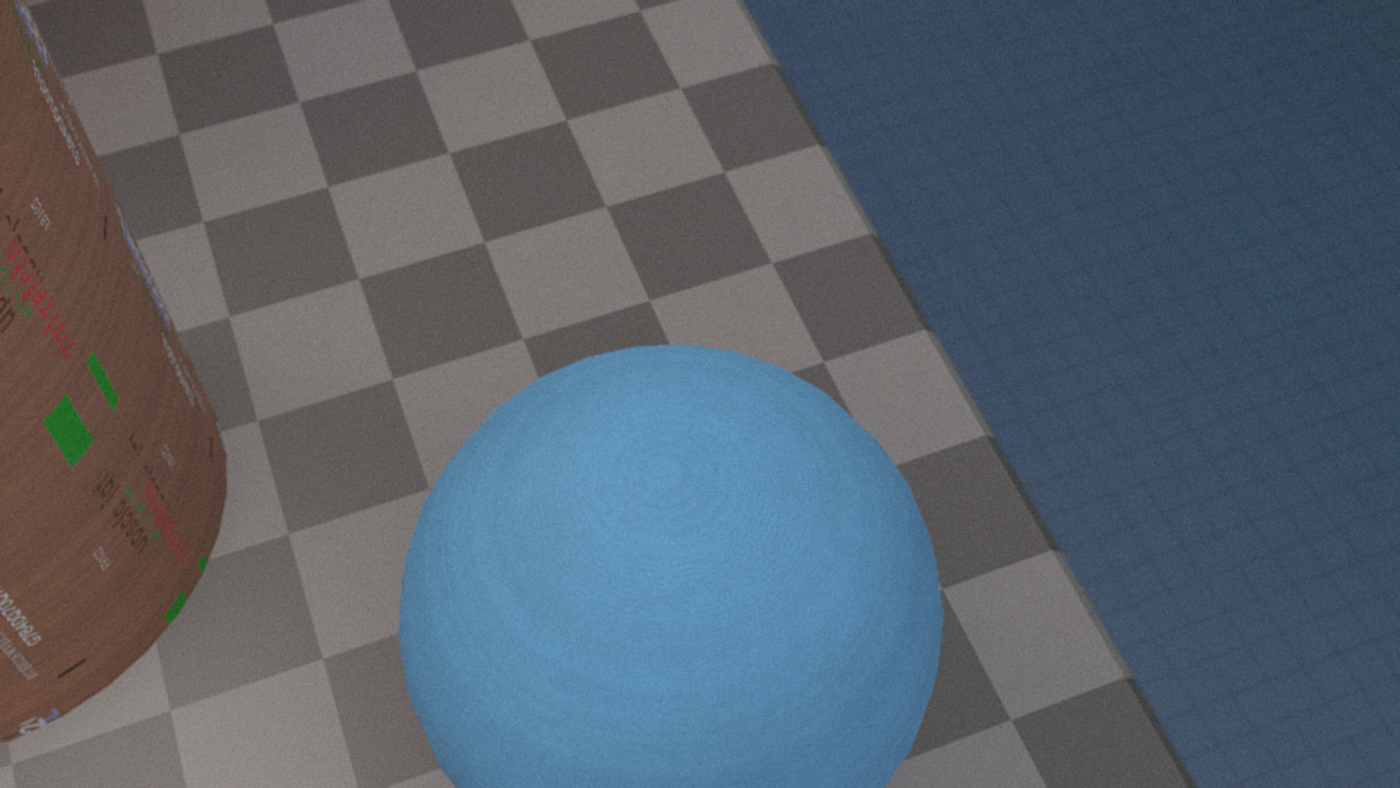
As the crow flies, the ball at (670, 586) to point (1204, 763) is 81.0cm.
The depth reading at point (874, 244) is 27.7cm.
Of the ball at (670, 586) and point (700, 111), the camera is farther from point (700, 111).
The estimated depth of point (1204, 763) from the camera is 90.4cm.
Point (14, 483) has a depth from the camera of 18.8cm.
